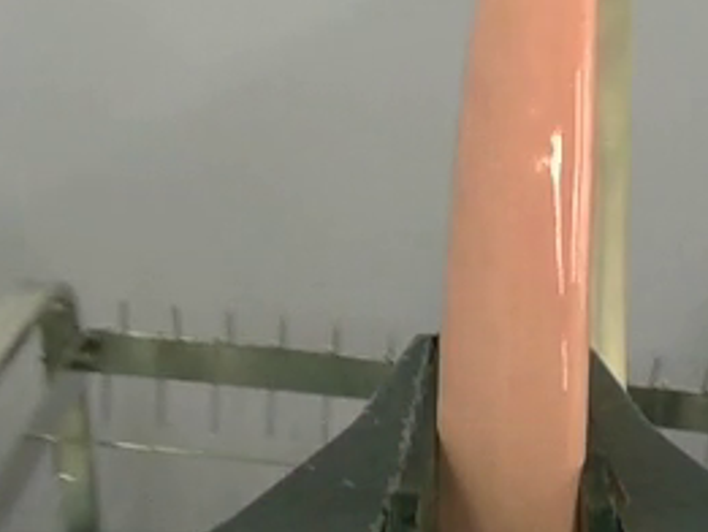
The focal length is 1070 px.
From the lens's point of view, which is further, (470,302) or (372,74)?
(372,74)

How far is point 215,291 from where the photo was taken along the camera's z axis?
79.8cm

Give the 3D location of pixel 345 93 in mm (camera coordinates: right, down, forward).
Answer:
(-4, -112, 694)

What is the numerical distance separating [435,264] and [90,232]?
9.68 inches

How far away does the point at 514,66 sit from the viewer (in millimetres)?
104

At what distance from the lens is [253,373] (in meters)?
0.594

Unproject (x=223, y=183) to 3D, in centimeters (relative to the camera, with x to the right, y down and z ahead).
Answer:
(-8.7, -5.7, 74.8)

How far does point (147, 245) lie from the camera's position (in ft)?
2.578

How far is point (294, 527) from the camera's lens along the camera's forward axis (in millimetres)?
83

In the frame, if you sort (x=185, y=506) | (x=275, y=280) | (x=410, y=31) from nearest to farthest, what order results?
(x=410, y=31)
(x=275, y=280)
(x=185, y=506)

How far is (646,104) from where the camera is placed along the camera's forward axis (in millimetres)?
662

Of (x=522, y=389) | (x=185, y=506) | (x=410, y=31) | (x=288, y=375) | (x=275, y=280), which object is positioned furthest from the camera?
(x=185, y=506)

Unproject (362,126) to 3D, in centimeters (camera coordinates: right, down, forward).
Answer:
(0.6, -9.2, 70.6)

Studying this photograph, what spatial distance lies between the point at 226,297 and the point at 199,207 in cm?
7.5

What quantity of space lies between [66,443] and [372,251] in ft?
0.796

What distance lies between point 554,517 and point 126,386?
2.631 feet

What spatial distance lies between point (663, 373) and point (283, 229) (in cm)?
29.6

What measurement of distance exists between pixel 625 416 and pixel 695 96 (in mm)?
592

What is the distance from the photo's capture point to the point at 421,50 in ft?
2.197

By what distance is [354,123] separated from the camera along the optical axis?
0.705 meters

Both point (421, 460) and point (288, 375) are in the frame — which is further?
point (288, 375)

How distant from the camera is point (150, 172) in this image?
0.753m

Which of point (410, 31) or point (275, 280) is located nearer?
point (410, 31)
